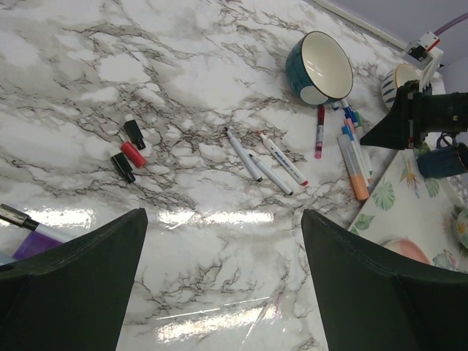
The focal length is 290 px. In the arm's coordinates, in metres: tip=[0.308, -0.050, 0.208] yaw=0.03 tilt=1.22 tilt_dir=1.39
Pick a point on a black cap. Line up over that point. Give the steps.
Black cap: at (130, 126)
Going straight down, the gripper lands at: (142, 240)
Gap right in the image ≈ -0.027 m
Gap up in the image ≈ 0.122 m
Image right, in the arm's axes = (cos(yaw), sin(yaw)) = (cos(0.03), sin(0.03)) = (1.000, 0.030)
Image up, in the arm's axes = (-sin(yaw), cos(yaw)) = (-0.030, 1.000)
Move = gap right × image right + gap up × image up = -0.027 × (1.000, 0.030) + 0.122 × (-0.030, 1.000) = (-0.031, 0.121) m
Goal = tip + move = (0.308, -0.050) + (-0.031, 0.121) = (0.277, 0.071) m
Length of the move = √((-0.031)² + 0.121²) = 0.125 m
Lined up before moving (within 0.02 m)? 0.125 ≥ 0.02, so no
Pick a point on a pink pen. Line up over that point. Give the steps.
Pink pen: at (320, 118)
Going straight down, the gripper lands at: (142, 240)
Gap right in the image ≈ 0.276 m
Gap up in the image ≈ 0.212 m
Image right, in the arm's axes = (cos(yaw), sin(yaw)) = (cos(0.03), sin(0.03)) = (1.000, 0.030)
Image up, in the arm's axes = (-sin(yaw), cos(yaw)) = (-0.030, 1.000)
Move = gap right × image right + gap up × image up = 0.276 × (1.000, 0.030) + 0.212 × (-0.030, 1.000) = (0.270, 0.220) m
Goal = tip + move = (0.308, -0.050) + (0.270, 0.220) = (0.578, 0.170) m
Length of the move = √(0.270² + 0.220²) = 0.348 m
Lined up before moving (within 0.02 m)? 0.348 ≥ 0.02, so no
